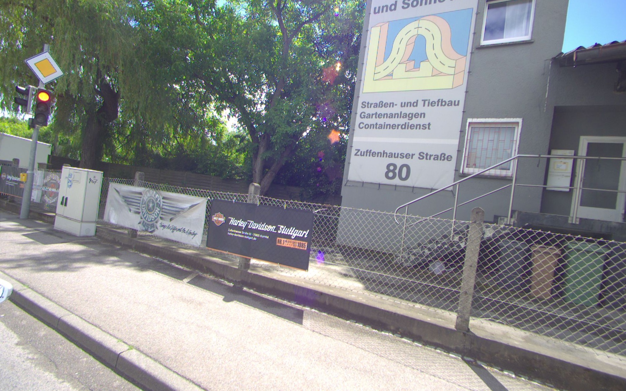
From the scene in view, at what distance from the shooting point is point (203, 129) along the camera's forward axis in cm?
2197

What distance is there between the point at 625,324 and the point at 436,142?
524 cm

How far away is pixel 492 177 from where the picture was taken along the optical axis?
7.91 metres

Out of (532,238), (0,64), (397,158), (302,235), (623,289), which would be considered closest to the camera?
(302,235)

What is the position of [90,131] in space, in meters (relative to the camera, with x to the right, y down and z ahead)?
(-12.75, -3.97, 18.28)

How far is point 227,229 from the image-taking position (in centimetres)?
512

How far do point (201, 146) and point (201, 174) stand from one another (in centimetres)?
295

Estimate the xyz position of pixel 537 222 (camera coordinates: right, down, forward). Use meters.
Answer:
(4.23, 0.32, 6.10)

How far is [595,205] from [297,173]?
49.5 feet

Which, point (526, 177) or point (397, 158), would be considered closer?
point (526, 177)

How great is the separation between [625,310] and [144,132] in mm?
20138

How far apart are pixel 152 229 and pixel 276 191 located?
11735mm

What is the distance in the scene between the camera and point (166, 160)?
20861 millimetres

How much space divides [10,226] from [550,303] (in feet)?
36.0

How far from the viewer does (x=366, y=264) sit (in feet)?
23.6

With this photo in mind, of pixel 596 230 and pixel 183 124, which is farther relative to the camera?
pixel 183 124

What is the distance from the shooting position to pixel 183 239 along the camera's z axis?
219 inches

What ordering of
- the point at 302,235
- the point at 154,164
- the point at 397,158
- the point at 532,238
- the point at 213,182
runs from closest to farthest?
the point at 302,235
the point at 532,238
the point at 397,158
the point at 213,182
the point at 154,164

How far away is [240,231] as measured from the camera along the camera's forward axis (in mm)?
4967

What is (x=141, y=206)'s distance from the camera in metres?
6.22

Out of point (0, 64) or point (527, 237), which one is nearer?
point (527, 237)

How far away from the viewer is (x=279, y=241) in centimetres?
457

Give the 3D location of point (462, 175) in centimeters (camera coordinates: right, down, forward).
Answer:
(380, -72, 824)
